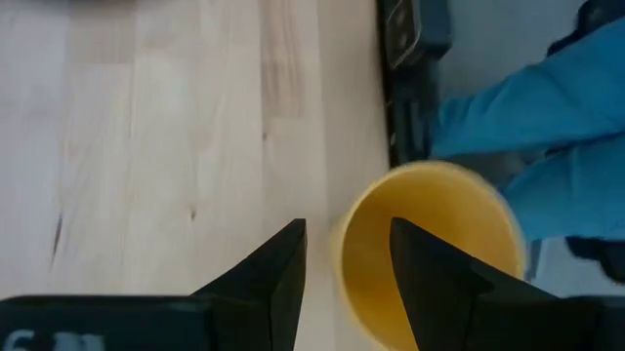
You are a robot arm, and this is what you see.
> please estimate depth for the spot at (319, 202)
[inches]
9.6
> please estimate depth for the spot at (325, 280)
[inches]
9.3
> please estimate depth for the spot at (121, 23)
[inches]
9.4
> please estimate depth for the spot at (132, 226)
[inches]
8.7
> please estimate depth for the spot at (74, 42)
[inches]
9.1
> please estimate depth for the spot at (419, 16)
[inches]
8.4
